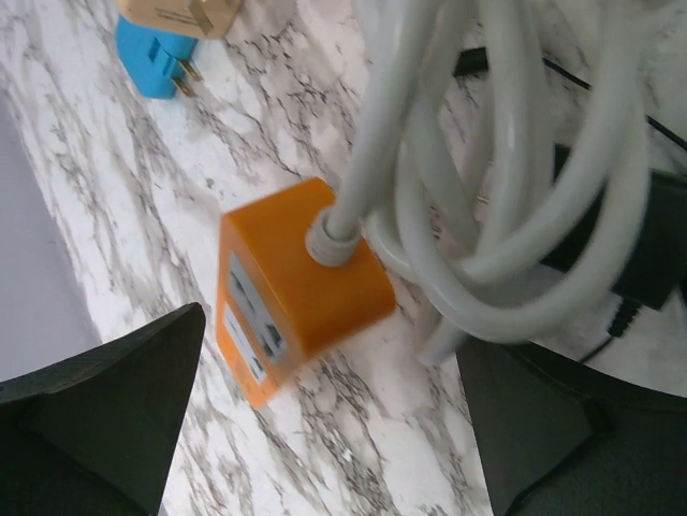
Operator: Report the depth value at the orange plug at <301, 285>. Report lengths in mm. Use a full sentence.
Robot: From the viewpoint of this photo, the orange plug at <301, 285> is 111 mm away.
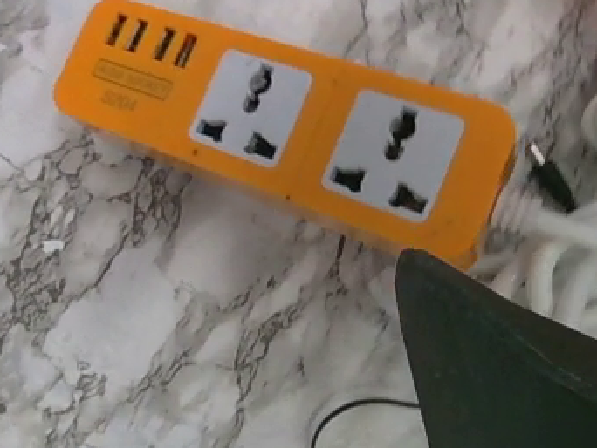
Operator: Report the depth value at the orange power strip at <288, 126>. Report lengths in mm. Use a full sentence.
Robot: From the viewpoint of this photo, the orange power strip at <288, 126> is 222 mm away.
